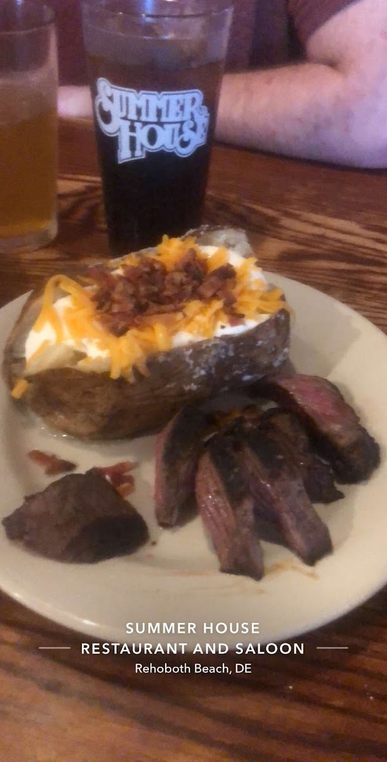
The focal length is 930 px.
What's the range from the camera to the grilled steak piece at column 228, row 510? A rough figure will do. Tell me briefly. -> 42 centimeters from the camera.
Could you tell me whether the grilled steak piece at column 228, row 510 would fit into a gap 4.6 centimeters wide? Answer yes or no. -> Yes.
